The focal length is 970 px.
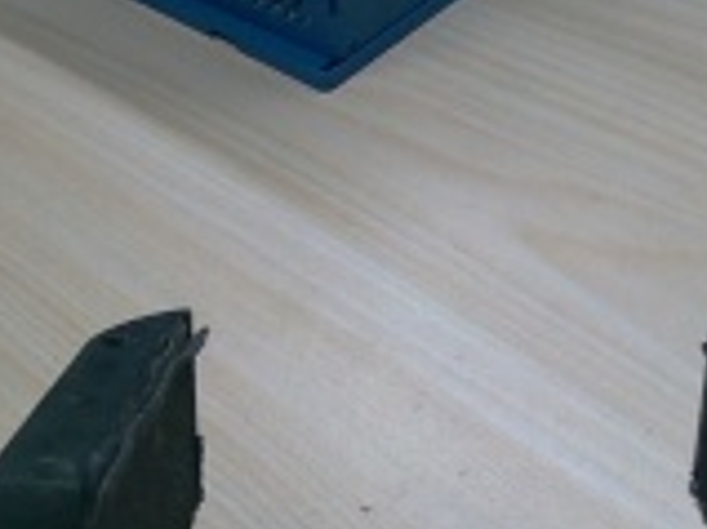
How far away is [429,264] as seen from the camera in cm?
24.2

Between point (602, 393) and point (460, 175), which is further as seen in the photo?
point (460, 175)

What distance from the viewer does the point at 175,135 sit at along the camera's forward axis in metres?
0.282

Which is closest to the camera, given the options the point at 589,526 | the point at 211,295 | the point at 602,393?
the point at 589,526

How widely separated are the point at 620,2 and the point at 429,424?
0.179m

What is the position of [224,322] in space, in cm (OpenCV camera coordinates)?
(-3.1, 1.4, 23.2)

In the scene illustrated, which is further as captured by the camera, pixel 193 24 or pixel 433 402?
pixel 193 24

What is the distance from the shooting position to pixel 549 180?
262mm

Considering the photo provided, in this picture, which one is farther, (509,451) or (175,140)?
(175,140)

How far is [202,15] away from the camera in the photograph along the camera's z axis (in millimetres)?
316

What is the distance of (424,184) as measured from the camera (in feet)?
0.863

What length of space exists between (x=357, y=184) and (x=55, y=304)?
85mm

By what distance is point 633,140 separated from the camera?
0.892ft

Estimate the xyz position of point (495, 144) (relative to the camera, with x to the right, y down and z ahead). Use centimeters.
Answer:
(4.0, -3.3, 27.3)

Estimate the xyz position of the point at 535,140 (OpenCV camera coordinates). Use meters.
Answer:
(0.051, -0.035, 0.274)

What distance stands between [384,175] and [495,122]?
0.128 ft

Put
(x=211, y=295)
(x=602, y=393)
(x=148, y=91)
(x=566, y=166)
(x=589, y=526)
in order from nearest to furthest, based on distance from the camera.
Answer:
1. (x=589, y=526)
2. (x=602, y=393)
3. (x=211, y=295)
4. (x=566, y=166)
5. (x=148, y=91)

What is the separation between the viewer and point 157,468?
0.083 m

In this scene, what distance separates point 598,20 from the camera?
0.314m

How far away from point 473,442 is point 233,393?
5.5 centimetres

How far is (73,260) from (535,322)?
118mm

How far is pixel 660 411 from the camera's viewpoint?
0.209 meters

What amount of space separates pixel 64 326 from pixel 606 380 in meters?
0.128
